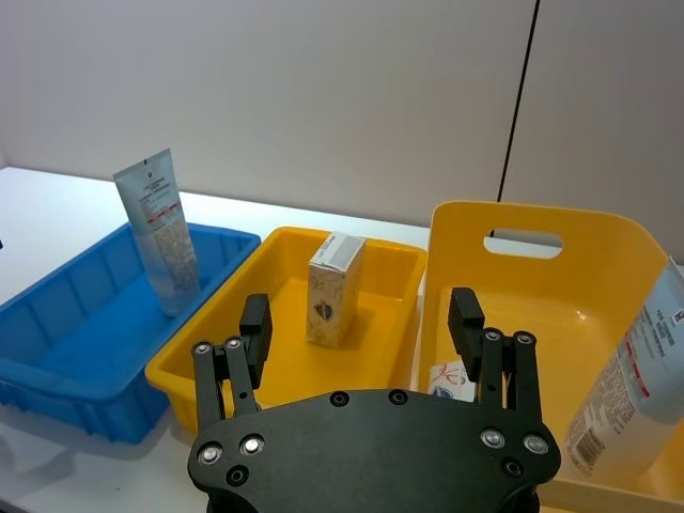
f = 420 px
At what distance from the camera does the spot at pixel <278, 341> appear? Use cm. About 43.3 centimeters.
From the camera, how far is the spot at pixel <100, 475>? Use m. About 0.320 meters.
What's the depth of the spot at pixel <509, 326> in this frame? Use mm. About 449 millimeters.
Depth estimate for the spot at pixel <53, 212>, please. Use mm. About 663 millimeters.
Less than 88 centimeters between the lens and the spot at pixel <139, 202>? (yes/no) Yes.
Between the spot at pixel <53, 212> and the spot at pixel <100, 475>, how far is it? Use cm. About 50.0 centimeters.
